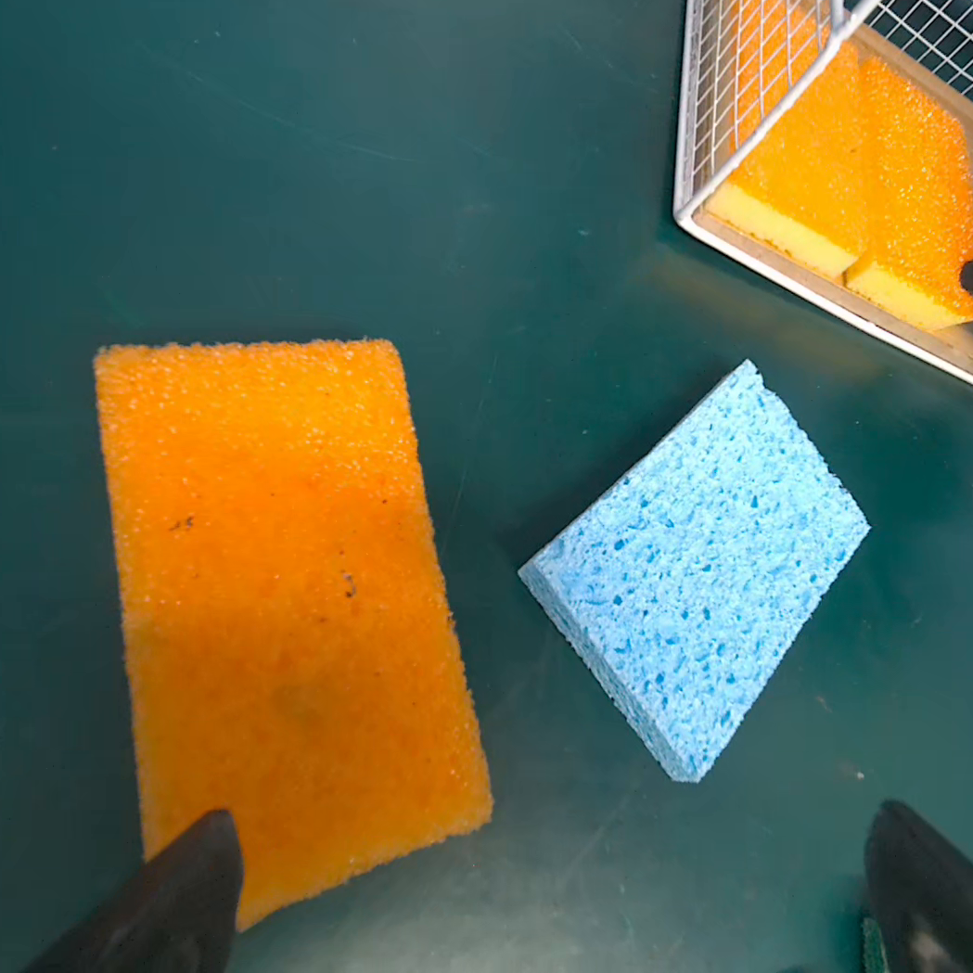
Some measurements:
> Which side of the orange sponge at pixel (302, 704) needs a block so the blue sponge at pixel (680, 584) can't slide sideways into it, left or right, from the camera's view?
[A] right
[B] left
A
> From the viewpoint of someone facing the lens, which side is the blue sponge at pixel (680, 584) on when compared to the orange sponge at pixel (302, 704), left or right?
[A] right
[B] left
B
